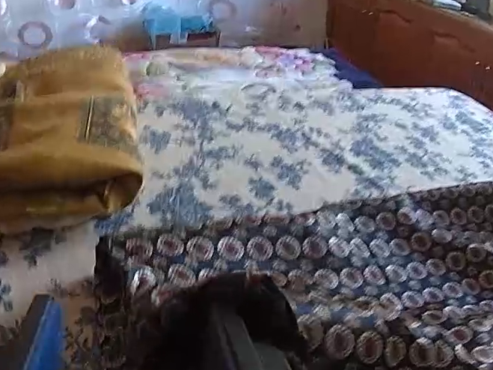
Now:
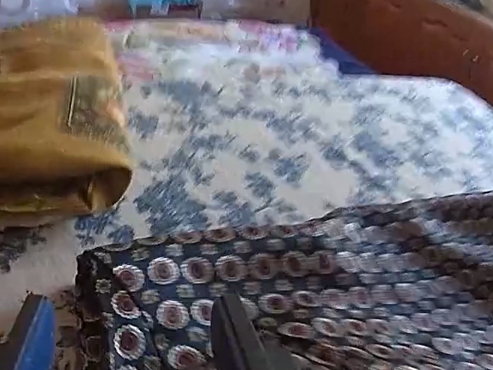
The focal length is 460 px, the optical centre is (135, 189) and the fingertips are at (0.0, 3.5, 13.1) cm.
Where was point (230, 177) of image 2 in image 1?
[234, 182]
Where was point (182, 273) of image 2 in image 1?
[188, 250]
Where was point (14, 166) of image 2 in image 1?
[38, 173]
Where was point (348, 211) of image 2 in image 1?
[340, 205]
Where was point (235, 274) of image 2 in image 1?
[235, 253]
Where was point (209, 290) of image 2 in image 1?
[212, 264]
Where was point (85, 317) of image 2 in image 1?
[103, 300]
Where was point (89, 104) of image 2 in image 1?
[104, 119]
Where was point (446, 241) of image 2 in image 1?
[434, 228]
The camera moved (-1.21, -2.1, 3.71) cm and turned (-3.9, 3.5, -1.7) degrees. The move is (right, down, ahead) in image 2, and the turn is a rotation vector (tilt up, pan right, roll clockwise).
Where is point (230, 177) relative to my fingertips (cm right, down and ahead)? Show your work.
Match in image 1: (234, 182)
Lens distortion: small
Without the rotation = (234, 182) rotated by (3.9, -3.5, 1.7) degrees = (206, 153)
Shift in x = 206 − 230 = -24 px
Pixels from centre = 206 − 135 = 71 px
Depth = (focal length × move right − pixels from centre × move ahead) ÷ shift = (460 × (-1.21) − 71 × 3.71) ÷ (-24) = (-556.6 − 263.41) ÷ (-24) = -820.01 ÷ (-24) = 34.2 cm
Right of the camera = (x − centre x) × depth ÷ focal length = (230 − 135) × 34.2 ÷ 460 = 7.1 cm
Down from the camera = (y − centre y) × depth ÷ focal length = (177 − 189) × 34.2 ÷ 460 = -0.9 cm
From the fingertips = (right, down, depth) − fingertips = (7.1, -0.9, 34.2) − (0.0, 3.5, 13.1) = (7.1, -4.4, 21.1) cm
If I closed now, would that point be between the fingertips? no
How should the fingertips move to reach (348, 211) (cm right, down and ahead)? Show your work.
Match in image 1: (340, 205)
Lens distortion: large, but it mostly cancels out here
Without the rotation = (340, 205) rotated by (3.9, -3.5, 1.7) degrees = (307, 179)
Shift in x = 307 − 348 = -41 px
Pixels from centre = 307 − 135 = 172 px
Depth = (focal length × move right − pixels from centre × move ahead) ÷ shift = (460 × (-1.21) − 172 × 3.71) ÷ (-41) = (-556.6 − 638.12) ÷ (-41) = -1194.72 ÷ (-41) = 29.1 cm
Right of the camera ≈ 14.6 cm
Down from the camera ≈ 1.5 cm
From the fingertips = (right, down, depth) − fingertips = (14.6, 1.5, 29.1) − (0.0, 3.5, 13.1) = (14.6, -2.0, 16.0) cm
If I closed now, would that point be between the fingertips? no
